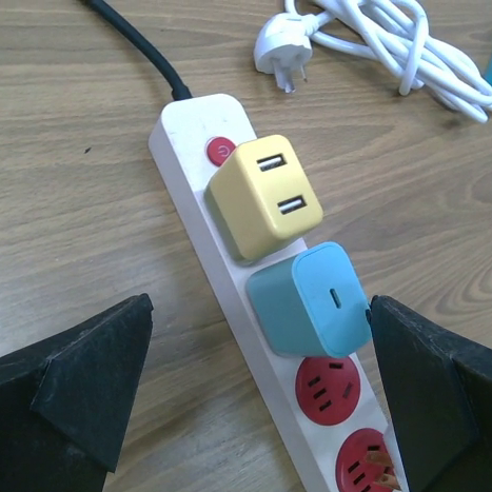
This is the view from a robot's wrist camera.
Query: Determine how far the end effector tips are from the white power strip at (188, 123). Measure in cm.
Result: 10.0
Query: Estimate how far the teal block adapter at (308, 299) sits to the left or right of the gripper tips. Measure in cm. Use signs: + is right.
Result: 1.7
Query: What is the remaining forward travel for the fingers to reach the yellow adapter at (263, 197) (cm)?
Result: 3.1
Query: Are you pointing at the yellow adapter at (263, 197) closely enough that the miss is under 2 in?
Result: Yes
